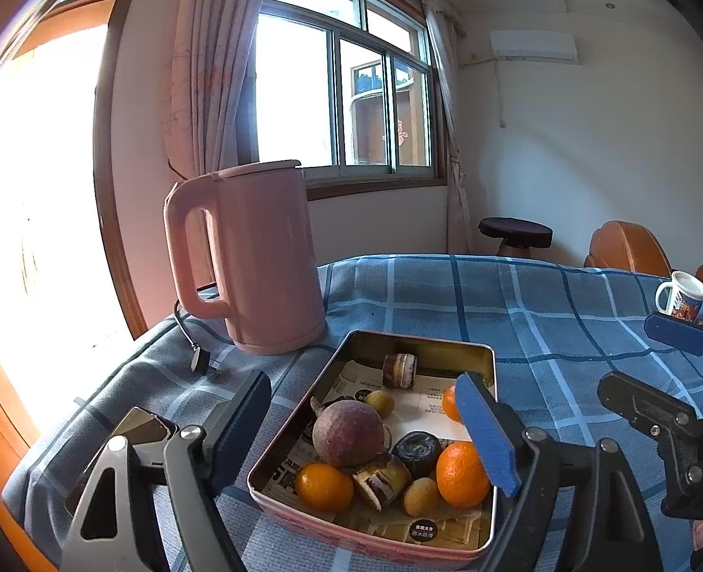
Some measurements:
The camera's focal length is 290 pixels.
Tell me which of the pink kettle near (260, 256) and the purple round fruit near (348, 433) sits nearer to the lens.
the purple round fruit
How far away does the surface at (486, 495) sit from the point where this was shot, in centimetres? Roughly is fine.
14 cm
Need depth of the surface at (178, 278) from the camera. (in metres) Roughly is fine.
0.27 m
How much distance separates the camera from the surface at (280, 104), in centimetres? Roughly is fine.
111 cm
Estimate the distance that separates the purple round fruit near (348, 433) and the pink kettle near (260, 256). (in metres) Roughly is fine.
0.22 m
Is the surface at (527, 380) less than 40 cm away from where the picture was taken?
yes
